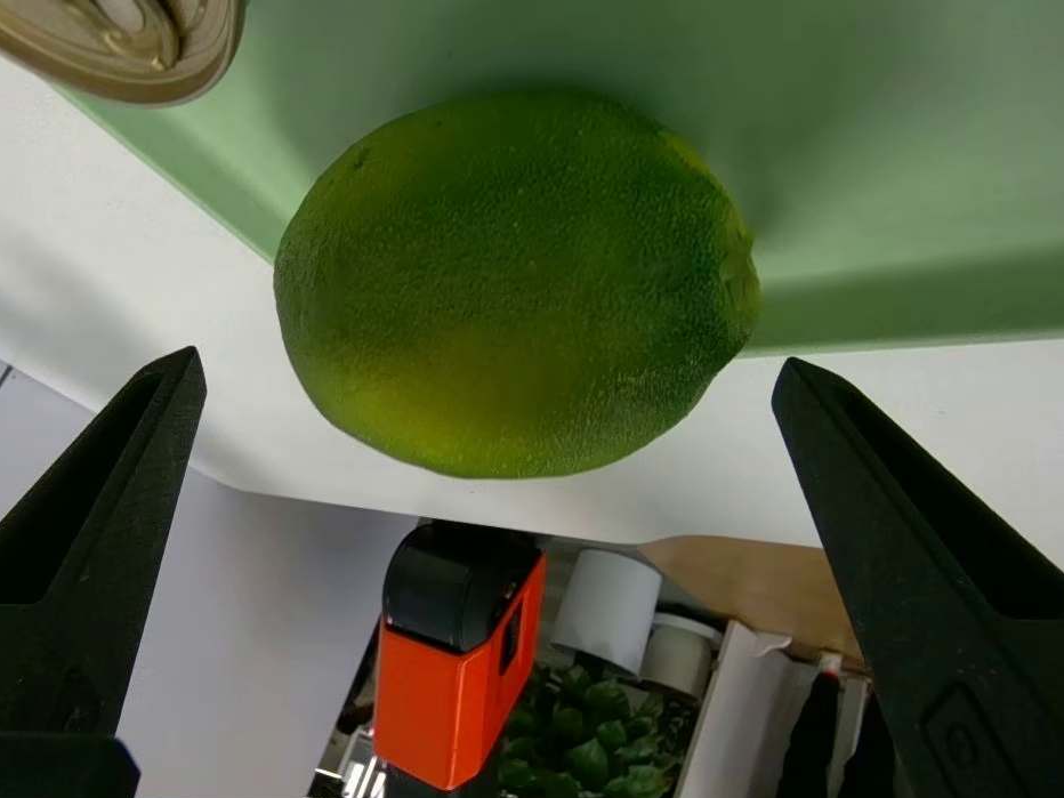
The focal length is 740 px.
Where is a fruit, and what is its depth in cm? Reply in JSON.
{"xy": [515, 280], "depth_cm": 9.8}
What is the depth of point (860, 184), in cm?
11.6
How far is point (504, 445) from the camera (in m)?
0.109
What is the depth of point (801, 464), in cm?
10.6
